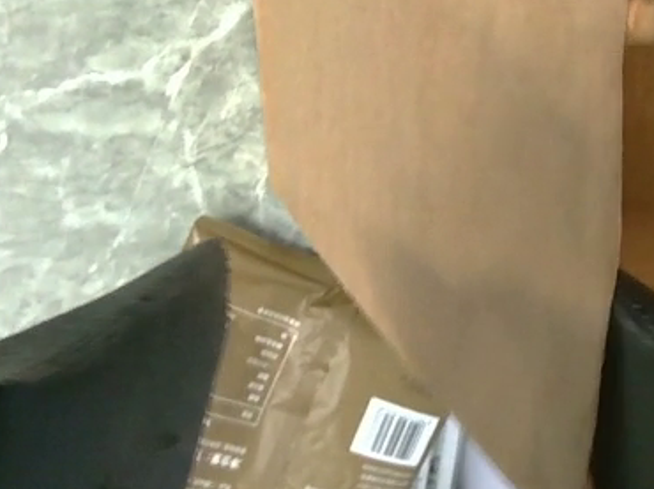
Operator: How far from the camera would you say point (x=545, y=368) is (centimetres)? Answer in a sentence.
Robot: It's roughly 12.3 centimetres from the lens.
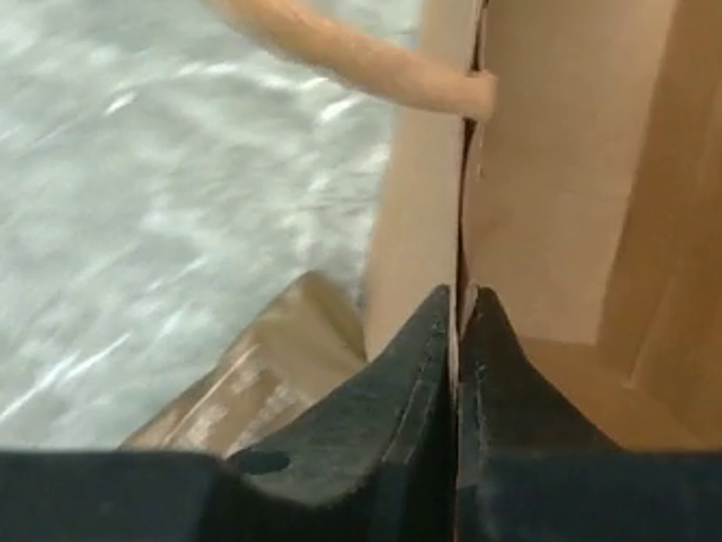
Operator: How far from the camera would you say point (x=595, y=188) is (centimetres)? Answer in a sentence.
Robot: It's roughly 39.0 centimetres from the lens.
